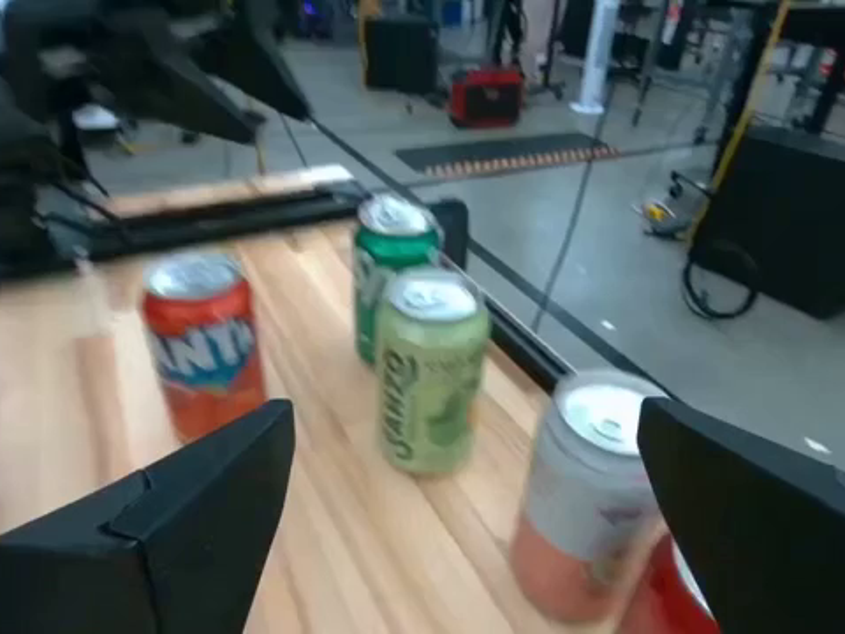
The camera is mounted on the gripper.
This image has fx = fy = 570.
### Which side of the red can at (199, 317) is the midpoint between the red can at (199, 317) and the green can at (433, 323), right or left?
Right

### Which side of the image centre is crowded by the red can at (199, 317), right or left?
Left

